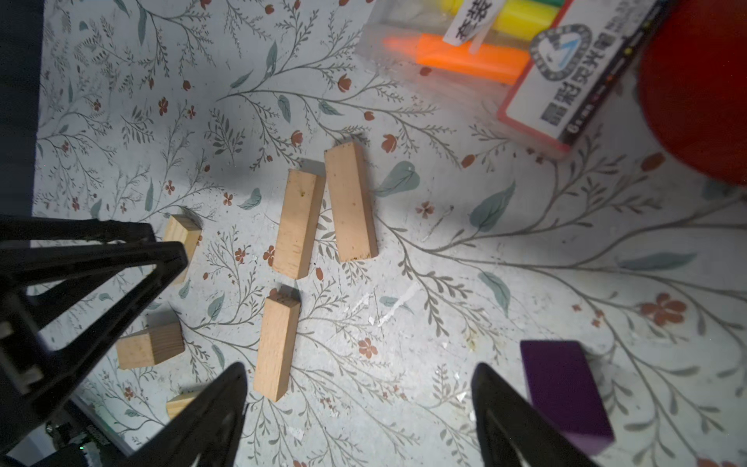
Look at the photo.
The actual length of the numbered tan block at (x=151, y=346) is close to 6 cm.
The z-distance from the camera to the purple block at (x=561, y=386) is 13 cm.
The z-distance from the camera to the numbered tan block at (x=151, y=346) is 25 cm.
